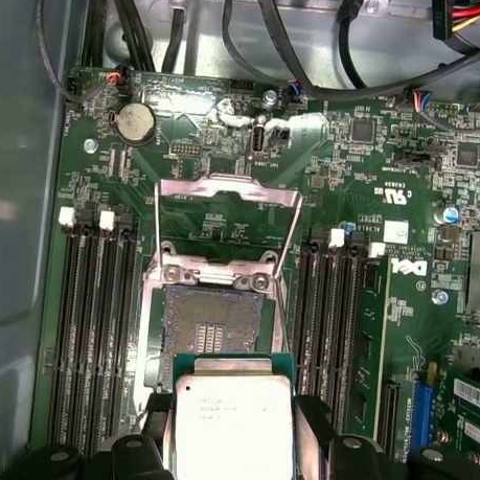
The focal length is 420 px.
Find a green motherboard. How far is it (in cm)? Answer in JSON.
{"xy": [373, 174], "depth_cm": 22.4}
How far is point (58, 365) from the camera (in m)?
0.216
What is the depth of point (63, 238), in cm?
22.1
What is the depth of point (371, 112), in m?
0.225
